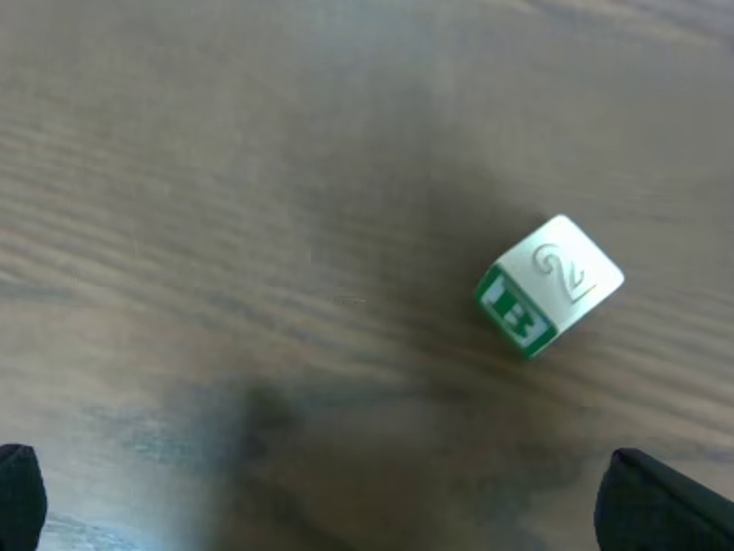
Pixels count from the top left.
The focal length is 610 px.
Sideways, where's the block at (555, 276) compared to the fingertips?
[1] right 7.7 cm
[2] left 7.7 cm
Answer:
[1]
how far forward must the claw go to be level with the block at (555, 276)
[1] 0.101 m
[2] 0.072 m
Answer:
[1]
